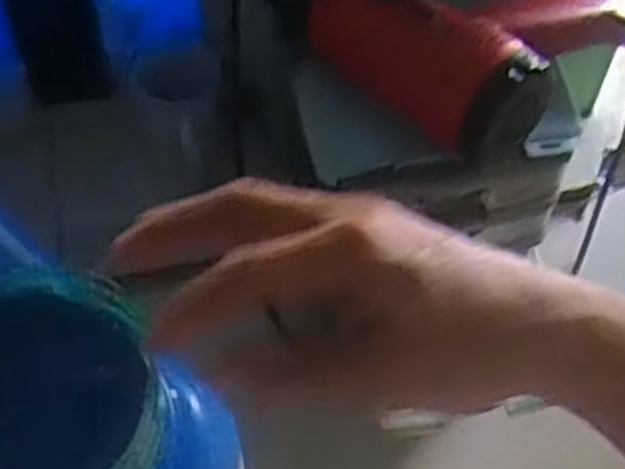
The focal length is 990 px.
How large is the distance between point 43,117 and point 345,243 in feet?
2.418

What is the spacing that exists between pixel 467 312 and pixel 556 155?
1.120ft

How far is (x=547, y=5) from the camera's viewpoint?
68.9 centimetres

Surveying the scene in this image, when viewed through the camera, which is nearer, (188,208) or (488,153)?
(188,208)

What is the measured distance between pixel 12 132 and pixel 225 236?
0.688 m

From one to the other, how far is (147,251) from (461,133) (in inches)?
10.21

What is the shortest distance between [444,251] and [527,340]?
0.043 m

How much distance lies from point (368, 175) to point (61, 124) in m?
0.476

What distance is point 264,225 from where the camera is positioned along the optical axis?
0.379 m

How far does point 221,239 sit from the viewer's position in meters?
0.387

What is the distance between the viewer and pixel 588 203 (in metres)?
0.963

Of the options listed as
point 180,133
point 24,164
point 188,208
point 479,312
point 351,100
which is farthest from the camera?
point 24,164

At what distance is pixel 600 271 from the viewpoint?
910 millimetres

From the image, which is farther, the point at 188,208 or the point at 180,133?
the point at 180,133

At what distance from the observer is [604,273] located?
90.7cm

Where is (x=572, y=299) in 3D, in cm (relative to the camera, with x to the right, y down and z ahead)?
(9.2, 2.3, 34.6)

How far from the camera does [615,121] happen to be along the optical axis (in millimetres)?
992

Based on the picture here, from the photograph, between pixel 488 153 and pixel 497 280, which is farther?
pixel 488 153

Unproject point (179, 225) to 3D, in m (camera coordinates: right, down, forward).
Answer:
(-0.052, -0.003, 0.388)

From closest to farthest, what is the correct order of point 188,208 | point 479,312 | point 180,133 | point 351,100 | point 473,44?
point 479,312 → point 188,208 → point 473,44 → point 351,100 → point 180,133

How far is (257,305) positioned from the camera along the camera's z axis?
35.3 cm

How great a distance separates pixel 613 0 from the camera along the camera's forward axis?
68.3 cm

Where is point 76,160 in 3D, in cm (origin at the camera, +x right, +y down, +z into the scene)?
(-24.1, -7.5, 103.3)
